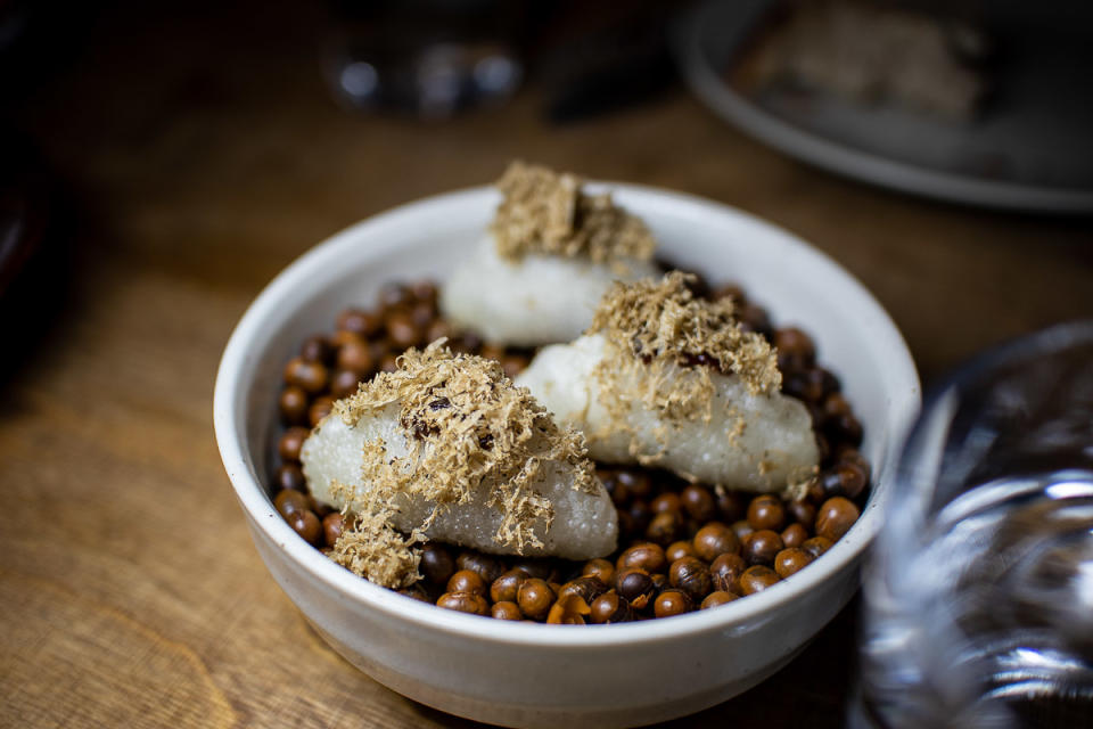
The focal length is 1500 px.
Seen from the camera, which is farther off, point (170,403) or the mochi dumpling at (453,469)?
point (170,403)

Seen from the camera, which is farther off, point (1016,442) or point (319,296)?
point (319,296)

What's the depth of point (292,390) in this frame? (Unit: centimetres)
33cm

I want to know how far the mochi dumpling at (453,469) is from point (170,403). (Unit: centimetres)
12cm

